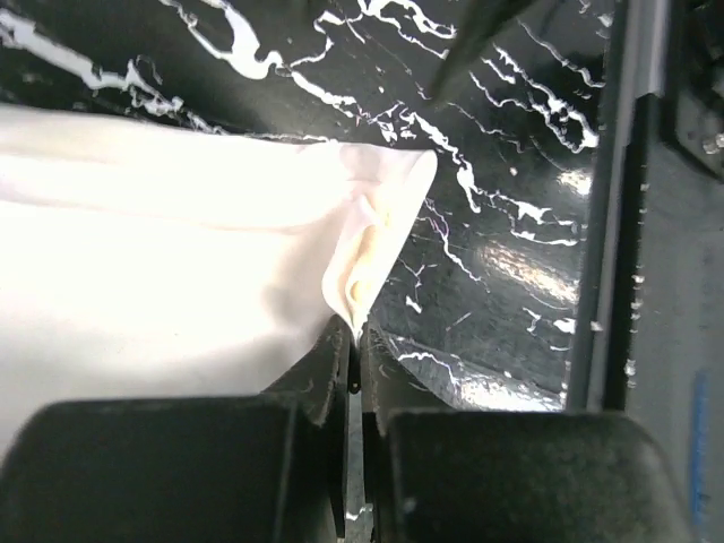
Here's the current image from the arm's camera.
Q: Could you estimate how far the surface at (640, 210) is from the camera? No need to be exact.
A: 25 centimeters.
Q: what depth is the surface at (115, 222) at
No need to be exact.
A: 13 centimeters.
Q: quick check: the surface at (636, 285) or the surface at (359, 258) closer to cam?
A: The surface at (359, 258).
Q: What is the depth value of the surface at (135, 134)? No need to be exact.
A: 13 centimeters.
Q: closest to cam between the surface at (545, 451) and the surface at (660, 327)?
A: The surface at (545, 451).
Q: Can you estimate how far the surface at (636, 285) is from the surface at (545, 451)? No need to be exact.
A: 25 centimeters.
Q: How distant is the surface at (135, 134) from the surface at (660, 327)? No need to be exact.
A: 27 centimeters.
